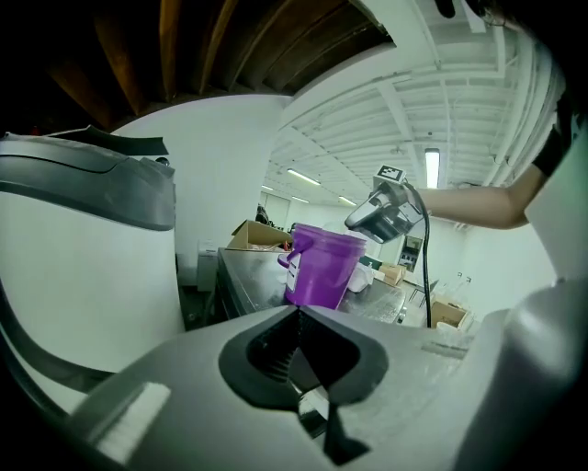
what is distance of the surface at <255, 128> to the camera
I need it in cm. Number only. 124.8
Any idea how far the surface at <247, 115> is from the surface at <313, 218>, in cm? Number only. 482.1
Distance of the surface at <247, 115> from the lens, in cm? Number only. 111.8
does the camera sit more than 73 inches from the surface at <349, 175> Yep.
